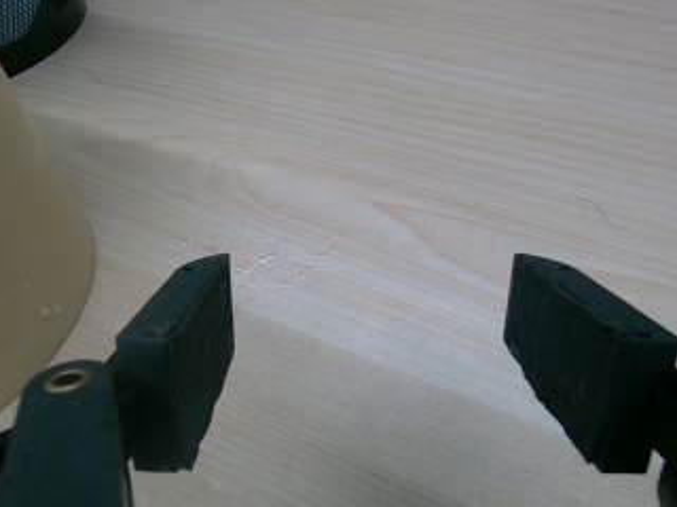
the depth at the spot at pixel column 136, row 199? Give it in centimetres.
20.8cm
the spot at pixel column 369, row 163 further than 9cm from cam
Yes
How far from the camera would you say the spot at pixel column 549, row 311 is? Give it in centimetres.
8.6cm
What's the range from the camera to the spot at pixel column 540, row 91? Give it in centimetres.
25.0cm
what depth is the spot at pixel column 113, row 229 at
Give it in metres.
0.198m
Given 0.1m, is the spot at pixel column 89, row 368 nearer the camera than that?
Yes
